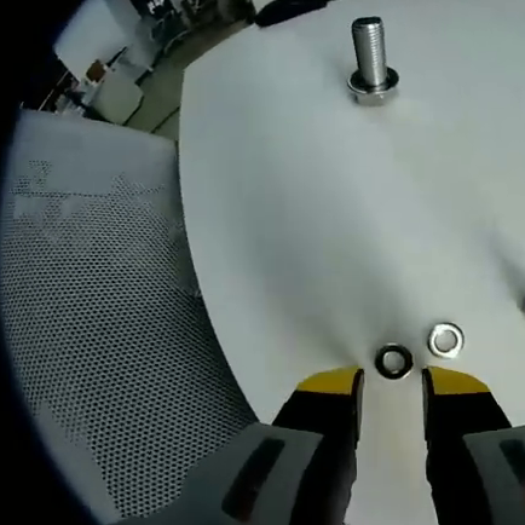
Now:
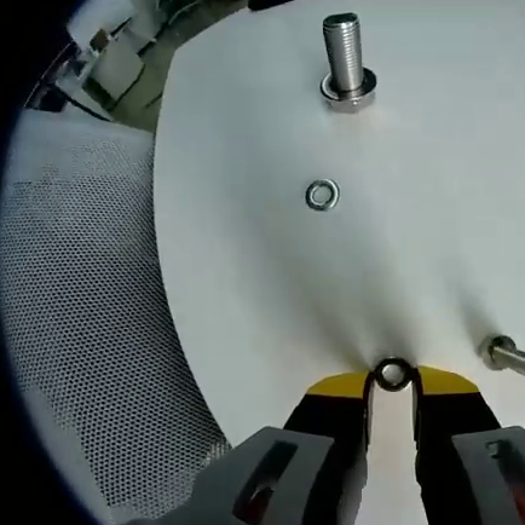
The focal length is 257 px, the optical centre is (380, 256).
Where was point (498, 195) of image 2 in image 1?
[518, 168]
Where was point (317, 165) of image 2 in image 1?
[348, 153]
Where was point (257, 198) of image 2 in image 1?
[295, 184]
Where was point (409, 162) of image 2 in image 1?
[436, 144]
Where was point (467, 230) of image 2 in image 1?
[496, 198]
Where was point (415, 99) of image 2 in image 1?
[432, 92]
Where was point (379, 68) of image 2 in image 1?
[394, 67]
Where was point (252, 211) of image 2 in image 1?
[291, 196]
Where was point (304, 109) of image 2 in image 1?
[331, 105]
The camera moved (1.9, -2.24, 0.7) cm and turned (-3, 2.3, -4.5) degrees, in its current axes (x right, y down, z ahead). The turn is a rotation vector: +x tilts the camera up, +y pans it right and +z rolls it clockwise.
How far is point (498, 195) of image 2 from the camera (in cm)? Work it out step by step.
In image 1: (518, 168)
Lens distortion: too large to triangulate
Depth: about 13.7 cm
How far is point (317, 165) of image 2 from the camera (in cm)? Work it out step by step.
In image 1: (348, 153)
Lens distortion: too large to triangulate
Depth: about 14.1 cm
